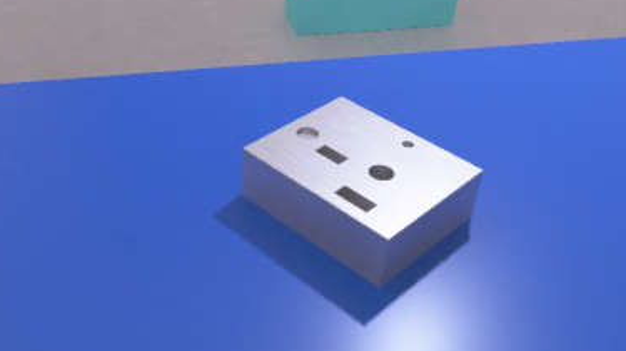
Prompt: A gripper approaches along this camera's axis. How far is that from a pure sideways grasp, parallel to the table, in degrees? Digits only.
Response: 37

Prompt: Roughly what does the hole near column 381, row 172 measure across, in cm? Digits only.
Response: 1.6

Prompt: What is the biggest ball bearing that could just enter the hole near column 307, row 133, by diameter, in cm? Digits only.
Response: 1.5

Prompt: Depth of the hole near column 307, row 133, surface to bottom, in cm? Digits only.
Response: 0.4

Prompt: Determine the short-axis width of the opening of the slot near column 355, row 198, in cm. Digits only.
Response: 1.1

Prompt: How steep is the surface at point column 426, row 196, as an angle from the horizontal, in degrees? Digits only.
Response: 0

